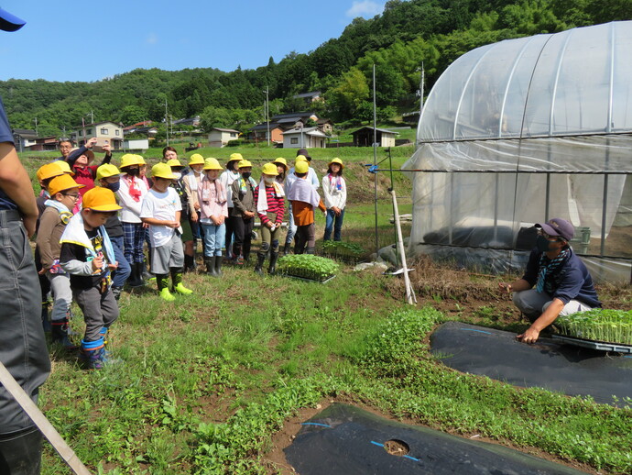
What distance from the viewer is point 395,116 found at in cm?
6350

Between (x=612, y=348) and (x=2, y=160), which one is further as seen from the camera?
(x=612, y=348)

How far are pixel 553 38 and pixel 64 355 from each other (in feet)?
31.2

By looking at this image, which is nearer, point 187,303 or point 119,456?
point 119,456

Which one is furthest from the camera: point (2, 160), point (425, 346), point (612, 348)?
point (425, 346)

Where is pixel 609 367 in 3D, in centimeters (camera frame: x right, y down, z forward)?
(282, 125, 395)

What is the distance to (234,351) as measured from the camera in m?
4.63

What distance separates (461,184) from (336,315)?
385 centimetres

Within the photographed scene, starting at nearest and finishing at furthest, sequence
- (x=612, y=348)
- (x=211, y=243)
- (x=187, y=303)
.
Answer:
(x=612, y=348), (x=187, y=303), (x=211, y=243)

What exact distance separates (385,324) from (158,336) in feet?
8.97

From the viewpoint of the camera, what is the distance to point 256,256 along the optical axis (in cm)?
885

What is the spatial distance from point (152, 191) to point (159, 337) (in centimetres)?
222

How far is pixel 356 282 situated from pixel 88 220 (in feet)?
14.7

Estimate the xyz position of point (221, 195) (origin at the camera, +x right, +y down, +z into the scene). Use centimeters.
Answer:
(-164, -72, 711)

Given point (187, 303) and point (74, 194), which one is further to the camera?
point (187, 303)

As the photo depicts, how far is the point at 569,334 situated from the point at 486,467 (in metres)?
2.30

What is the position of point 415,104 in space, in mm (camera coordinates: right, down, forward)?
(15948, -21386, 65938)

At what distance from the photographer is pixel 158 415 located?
3.43 metres

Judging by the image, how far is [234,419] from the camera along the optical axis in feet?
10.8

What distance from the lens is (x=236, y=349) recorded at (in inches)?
185

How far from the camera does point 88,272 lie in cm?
373

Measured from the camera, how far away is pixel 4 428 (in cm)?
185

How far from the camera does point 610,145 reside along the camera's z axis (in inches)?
254
